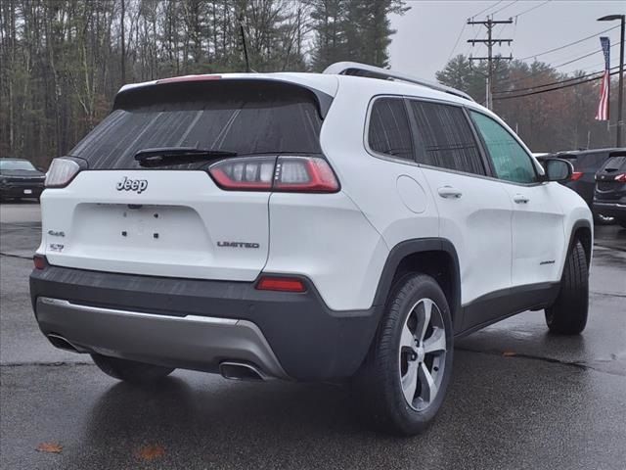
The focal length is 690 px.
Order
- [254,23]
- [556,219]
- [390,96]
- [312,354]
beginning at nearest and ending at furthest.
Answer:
[312,354] → [390,96] → [556,219] → [254,23]

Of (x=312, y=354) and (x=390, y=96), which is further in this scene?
(x=390, y=96)

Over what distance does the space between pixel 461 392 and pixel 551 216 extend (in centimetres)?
159

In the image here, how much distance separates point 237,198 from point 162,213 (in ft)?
1.34

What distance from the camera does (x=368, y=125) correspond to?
3322 mm

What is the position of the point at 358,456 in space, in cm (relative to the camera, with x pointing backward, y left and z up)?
(-327, -22, -105)

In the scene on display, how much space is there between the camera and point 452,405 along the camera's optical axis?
13.1ft

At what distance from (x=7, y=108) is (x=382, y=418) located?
53677mm

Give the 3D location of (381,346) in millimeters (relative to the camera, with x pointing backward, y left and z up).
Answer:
(-3203, -321, -516)

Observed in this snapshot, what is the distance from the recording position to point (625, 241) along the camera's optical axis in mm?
13508

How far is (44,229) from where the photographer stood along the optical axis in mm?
3572

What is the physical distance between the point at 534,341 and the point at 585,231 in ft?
3.32

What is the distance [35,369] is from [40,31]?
174 feet

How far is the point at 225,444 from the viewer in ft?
11.3

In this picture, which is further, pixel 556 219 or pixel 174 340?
pixel 556 219

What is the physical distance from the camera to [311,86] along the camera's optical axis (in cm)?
318

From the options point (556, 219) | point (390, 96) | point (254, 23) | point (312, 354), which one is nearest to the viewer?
point (312, 354)

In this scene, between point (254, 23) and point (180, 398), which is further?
point (254, 23)

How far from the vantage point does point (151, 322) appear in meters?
3.03

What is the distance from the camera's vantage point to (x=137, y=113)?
3568 millimetres

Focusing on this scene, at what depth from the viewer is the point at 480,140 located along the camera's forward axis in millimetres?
4422

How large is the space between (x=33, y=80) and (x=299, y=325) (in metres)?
54.9

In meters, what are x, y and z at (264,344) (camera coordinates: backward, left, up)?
(-2.89, 0.20, -0.46)
